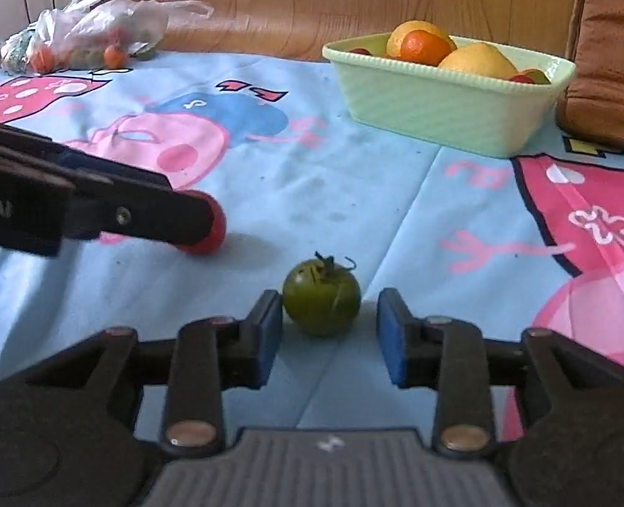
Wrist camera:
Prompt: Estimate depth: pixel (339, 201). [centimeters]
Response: 23.6 cm.

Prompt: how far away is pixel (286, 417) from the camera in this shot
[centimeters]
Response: 14.0 cm.

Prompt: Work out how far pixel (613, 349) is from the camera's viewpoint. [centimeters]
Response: 14.5 cm.

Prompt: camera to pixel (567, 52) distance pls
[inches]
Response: 15.5 in.

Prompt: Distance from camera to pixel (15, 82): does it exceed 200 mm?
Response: Yep.

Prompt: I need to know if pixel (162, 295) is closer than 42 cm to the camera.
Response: Yep.

